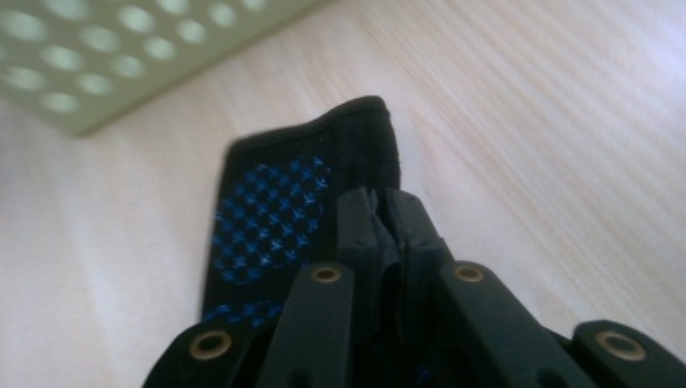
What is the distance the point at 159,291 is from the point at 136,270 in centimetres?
1.4

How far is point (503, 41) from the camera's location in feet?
0.531

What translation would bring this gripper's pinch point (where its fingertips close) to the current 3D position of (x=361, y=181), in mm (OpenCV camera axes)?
(-2, -11, 8)

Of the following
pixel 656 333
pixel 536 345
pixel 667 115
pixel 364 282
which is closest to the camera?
pixel 536 345

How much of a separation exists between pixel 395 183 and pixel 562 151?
74 millimetres

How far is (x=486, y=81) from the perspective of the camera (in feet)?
0.510

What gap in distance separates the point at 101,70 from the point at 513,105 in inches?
6.72

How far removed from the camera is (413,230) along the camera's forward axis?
8.2 cm

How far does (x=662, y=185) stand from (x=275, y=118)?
157 mm

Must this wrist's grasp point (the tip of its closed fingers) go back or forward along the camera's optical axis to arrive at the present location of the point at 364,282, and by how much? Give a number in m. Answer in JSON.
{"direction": "back", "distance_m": 0.036}

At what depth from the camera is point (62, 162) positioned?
16.0 cm

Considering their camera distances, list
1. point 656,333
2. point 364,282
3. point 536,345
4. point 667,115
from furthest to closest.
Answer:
point 667,115 → point 656,333 → point 364,282 → point 536,345

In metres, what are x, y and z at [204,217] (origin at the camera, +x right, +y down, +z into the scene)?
(-0.056, 0.010, 0.144)

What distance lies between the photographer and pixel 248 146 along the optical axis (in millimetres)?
144

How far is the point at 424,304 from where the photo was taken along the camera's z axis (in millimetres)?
77

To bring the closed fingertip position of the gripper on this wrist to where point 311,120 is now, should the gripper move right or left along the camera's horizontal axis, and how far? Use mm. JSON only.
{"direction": "left", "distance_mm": 22}

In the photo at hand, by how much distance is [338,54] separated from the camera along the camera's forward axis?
167 millimetres

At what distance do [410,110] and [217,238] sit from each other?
9.5 centimetres

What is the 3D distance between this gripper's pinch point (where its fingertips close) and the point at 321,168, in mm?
27

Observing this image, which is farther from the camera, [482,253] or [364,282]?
[482,253]

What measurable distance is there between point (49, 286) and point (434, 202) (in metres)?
0.158

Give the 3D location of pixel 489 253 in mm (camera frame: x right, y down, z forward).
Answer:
(54, 22, 130)

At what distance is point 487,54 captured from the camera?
0.526 feet

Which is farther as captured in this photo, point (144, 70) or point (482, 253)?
point (144, 70)

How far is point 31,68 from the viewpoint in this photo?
0.125m

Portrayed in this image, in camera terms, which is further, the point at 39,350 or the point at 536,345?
the point at 39,350

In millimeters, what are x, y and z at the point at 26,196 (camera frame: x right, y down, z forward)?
(-141, 1, 156)
